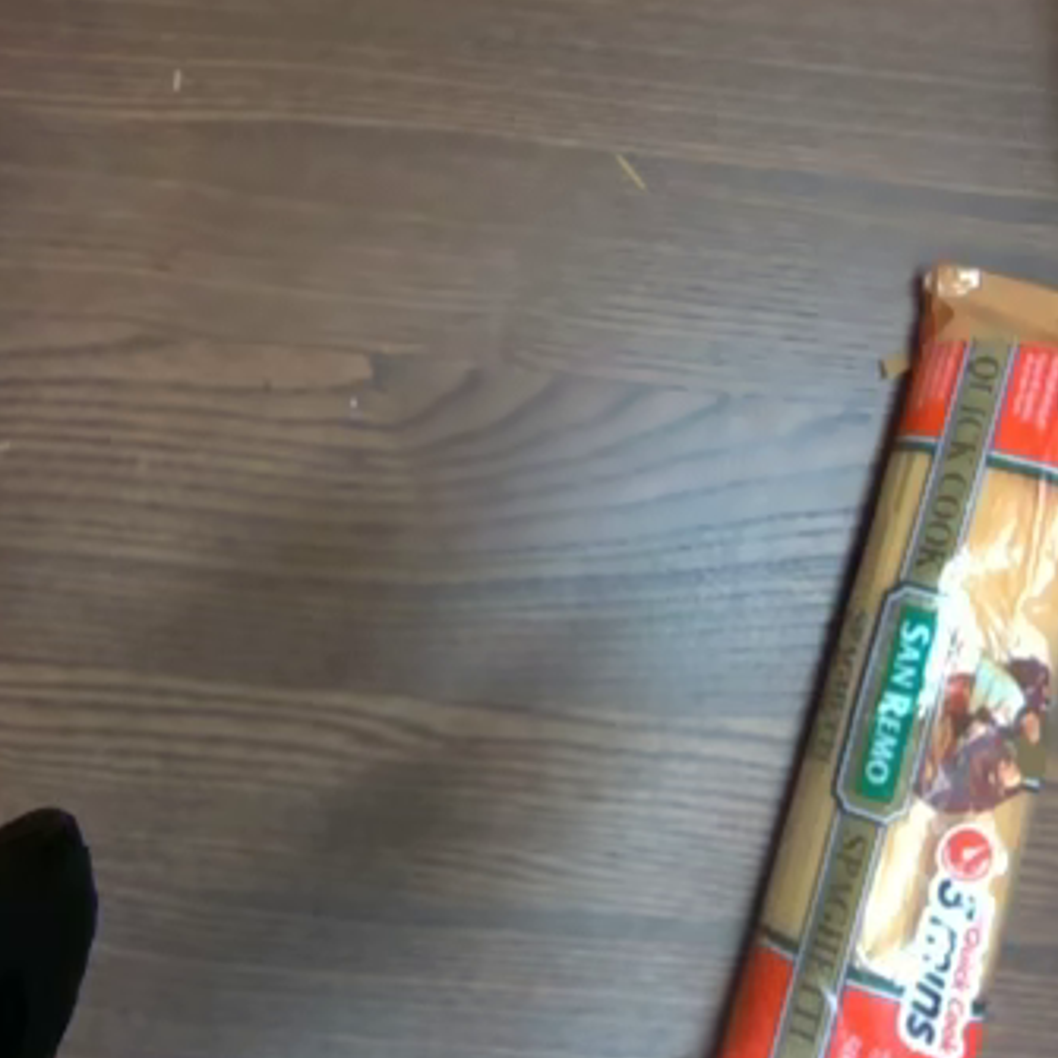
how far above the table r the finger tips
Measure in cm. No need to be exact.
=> 28 cm
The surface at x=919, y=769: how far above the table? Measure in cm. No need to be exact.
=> 4 cm
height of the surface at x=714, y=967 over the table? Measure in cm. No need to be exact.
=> 0 cm
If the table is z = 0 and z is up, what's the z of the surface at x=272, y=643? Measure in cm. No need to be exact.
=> 0 cm
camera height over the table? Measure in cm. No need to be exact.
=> 38 cm
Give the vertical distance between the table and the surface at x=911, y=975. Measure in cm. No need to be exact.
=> 4 cm
